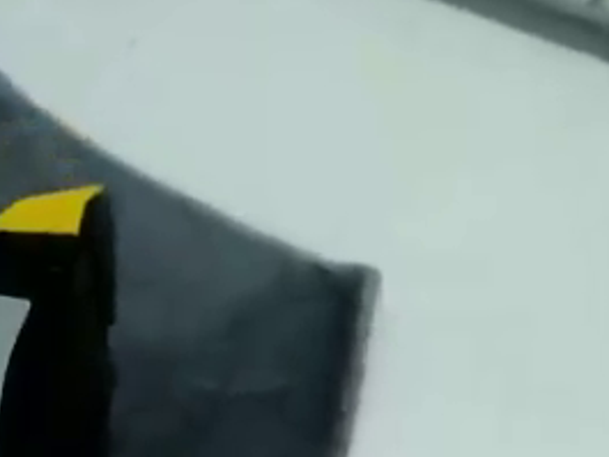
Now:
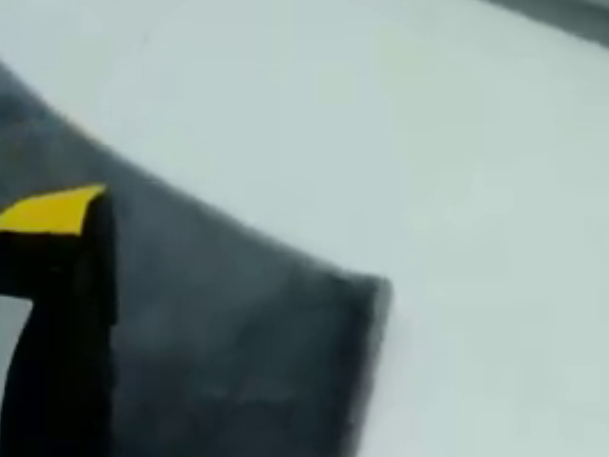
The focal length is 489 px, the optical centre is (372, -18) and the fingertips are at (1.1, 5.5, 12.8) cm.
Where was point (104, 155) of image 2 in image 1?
[93, 153]
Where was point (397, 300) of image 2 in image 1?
[385, 291]
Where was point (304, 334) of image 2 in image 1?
[294, 324]
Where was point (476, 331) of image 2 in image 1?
[464, 322]
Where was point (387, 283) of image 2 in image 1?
[375, 272]
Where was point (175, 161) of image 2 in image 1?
[164, 160]
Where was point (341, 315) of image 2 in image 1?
[330, 305]
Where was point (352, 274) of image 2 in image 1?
[340, 264]
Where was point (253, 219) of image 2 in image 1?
[242, 214]
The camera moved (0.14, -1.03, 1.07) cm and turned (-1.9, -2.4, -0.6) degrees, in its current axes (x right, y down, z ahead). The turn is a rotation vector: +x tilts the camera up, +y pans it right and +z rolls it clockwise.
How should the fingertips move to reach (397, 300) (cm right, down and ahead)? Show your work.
In image 1: (385, 291)
Lens distortion: too large to triangulate
Depth by eye ≈ 24.0 cm
Right of the camera ≈ 1.5 cm
Down from the camera ≈ 18.4 cm
From the fingertips = (right, down, depth) - fingertips = (1.5, 18.4, 24.0) - (1.1, 5.5, 12.8) = (0.4, 12.9, 11.2) cm
Is that point where the fingertips would close? no
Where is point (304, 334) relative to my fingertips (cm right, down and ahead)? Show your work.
In image 1: (294, 324)
Lens distortion: too large to triangulate
Depth by eye ≈ 19.7 cm
Right of the camera ≈ -3.4 cm
Down from the camera ≈ 17.6 cm
From the fingertips = (right, down, depth) - fingertips = (-3.4, 17.6, 19.7) - (1.1, 5.5, 12.8) = (-4.5, 12.1, 6.9) cm
Is that point where the fingertips would close? no
